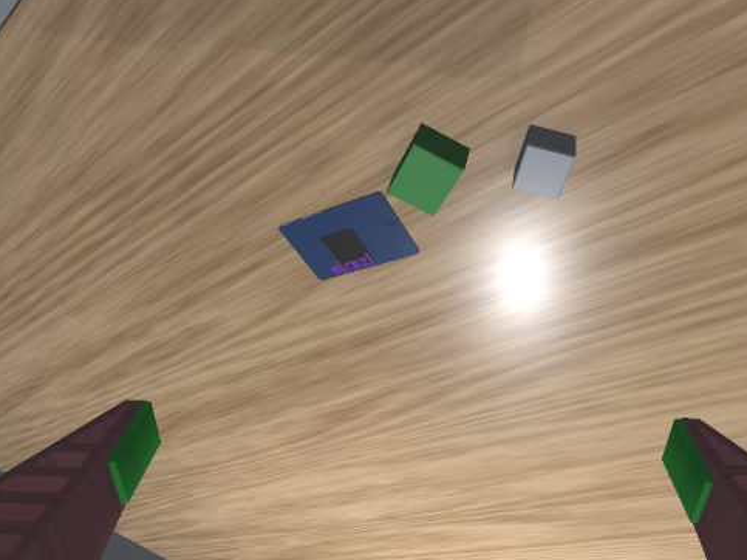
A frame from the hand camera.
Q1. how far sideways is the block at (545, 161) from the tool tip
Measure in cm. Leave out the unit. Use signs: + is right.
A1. 6.4

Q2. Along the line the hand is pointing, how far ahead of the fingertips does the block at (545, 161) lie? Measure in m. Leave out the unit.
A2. 0.197

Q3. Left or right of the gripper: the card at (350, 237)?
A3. left

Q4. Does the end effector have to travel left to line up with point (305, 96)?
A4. yes

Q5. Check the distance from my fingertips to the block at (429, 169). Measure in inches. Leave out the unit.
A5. 8.3

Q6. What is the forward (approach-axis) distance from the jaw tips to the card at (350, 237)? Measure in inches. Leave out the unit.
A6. 10.2

